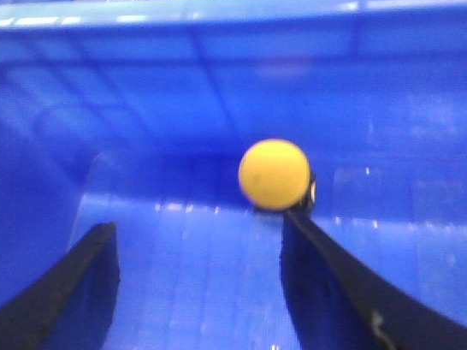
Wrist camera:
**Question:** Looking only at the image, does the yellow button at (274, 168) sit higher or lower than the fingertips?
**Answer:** higher

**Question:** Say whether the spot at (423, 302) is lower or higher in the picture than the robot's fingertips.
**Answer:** lower

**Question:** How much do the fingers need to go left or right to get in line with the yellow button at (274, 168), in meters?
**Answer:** 0.041 right

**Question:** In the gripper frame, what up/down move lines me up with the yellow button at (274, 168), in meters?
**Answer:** 0.022 down

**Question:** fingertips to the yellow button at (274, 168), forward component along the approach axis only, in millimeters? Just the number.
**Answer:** 100

